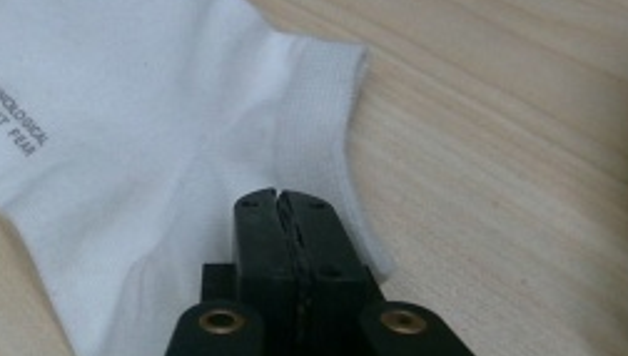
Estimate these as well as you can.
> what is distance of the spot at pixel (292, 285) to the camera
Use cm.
Approx. 7.2 centimeters.
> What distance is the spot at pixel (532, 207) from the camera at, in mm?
Approx. 127 millimeters.
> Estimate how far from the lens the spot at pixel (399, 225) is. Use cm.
Approx. 12.2 centimeters.
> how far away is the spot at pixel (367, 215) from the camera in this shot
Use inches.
Approx. 4.7 inches.
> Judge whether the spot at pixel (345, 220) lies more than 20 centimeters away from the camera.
No.
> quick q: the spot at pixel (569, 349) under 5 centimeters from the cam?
No.
